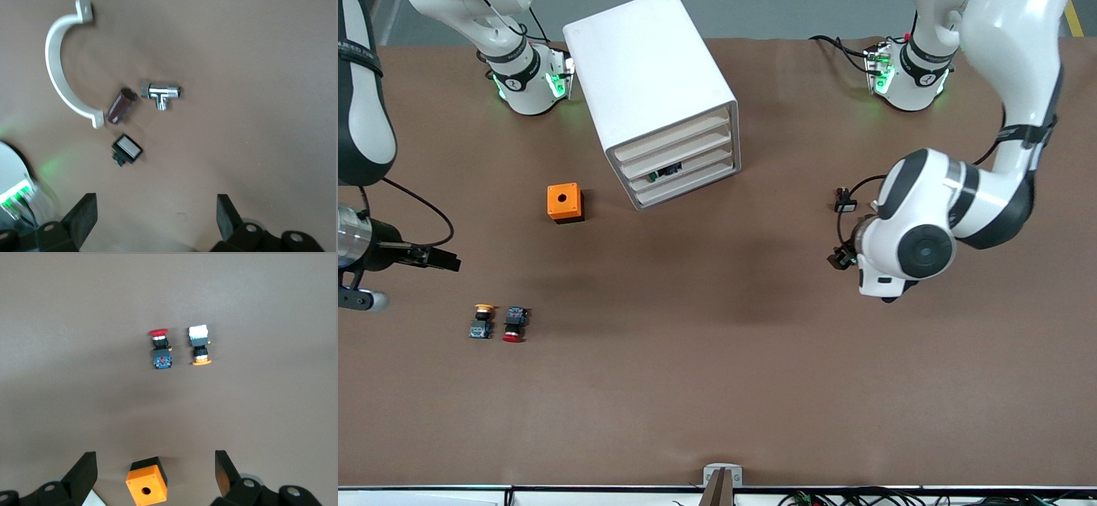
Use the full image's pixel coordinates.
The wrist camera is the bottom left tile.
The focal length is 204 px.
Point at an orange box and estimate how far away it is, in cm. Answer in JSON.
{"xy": [148, 481], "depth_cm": 44.9}
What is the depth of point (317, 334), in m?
0.405
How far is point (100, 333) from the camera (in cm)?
42.6
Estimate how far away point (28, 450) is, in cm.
51.5
